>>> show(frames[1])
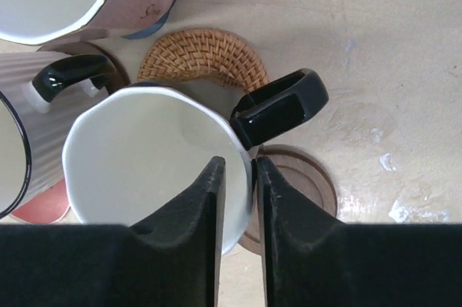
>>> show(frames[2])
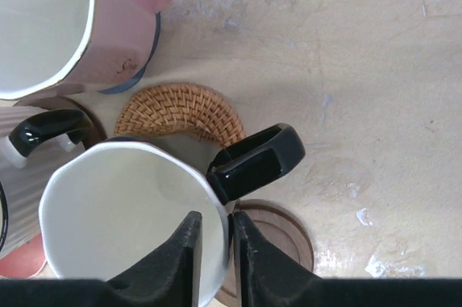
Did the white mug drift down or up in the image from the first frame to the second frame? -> down
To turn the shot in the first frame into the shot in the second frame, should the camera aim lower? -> no
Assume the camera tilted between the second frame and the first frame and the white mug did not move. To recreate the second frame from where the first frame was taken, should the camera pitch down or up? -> up
